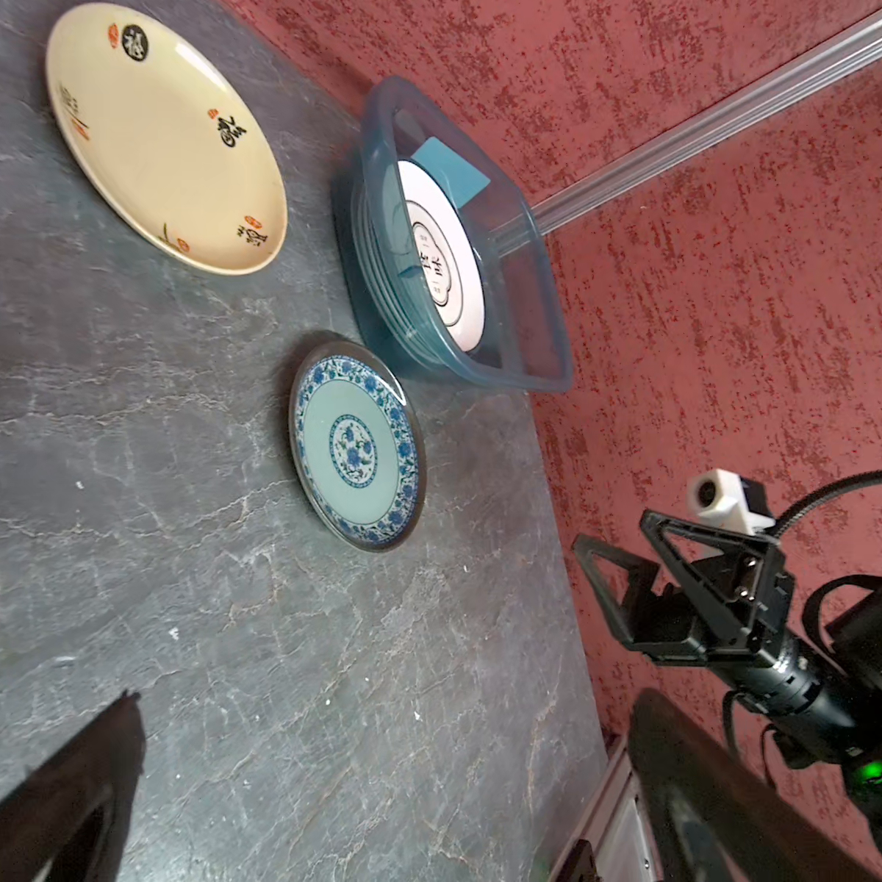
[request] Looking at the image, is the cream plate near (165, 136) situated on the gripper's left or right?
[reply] left
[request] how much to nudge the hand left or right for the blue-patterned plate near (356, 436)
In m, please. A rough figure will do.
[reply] left 0.02
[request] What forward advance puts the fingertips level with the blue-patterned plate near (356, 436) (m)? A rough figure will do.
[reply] 0.29
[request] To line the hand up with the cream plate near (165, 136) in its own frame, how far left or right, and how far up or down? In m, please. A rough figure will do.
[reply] left 0.14 / up 0.11
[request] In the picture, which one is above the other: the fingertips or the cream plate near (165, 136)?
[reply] the cream plate near (165, 136)
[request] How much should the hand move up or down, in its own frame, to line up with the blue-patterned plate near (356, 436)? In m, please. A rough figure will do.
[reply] down 0.09
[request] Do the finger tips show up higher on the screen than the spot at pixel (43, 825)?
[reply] yes
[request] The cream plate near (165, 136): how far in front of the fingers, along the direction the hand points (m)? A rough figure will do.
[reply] 0.30
